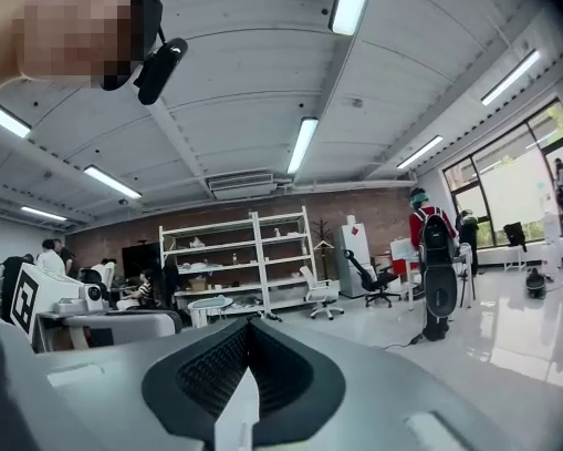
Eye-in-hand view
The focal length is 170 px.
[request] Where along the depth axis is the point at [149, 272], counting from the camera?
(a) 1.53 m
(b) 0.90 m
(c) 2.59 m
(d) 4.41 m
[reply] c
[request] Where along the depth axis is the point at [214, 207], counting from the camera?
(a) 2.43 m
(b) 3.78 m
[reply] b
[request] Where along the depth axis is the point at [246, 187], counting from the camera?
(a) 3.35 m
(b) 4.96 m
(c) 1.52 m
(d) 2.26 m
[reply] a
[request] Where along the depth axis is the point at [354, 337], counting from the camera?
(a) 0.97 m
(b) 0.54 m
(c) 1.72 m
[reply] c
